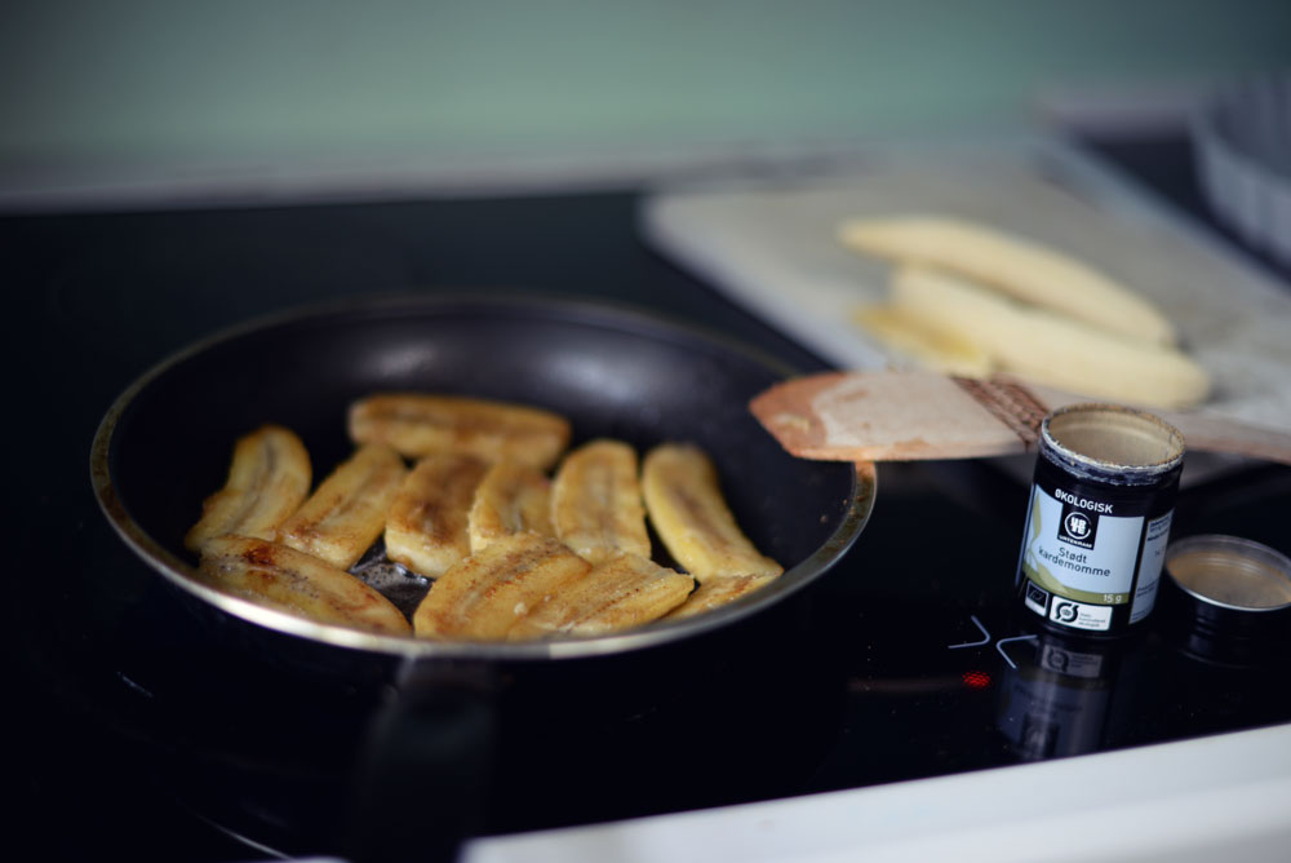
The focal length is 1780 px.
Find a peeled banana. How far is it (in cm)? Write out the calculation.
Location: (1011, 270)
Edges: (846, 221), (1171, 324)
Apparent span = √((1171 − 846)² + (324 − 221)²) = 341 px
True span ≈ 14.3 cm
Depth = focal length × true span ÷ apparent span = 1780 × 14.3 ÷ 341 = 74.6 cm
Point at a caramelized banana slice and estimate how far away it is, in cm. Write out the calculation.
Location: (458, 426)
Edges: (350, 416), (567, 439)
Apparent span = √((567 − 350)² + (439 − 416)²) = 218 px
True span ≈ 8.2 cm
Depth = focal length × true span ÷ apparent span = 1780 × 8.2 ÷ 218 = 67.0 cm
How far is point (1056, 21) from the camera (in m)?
0.972
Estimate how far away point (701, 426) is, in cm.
68.1
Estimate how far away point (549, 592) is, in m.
0.566
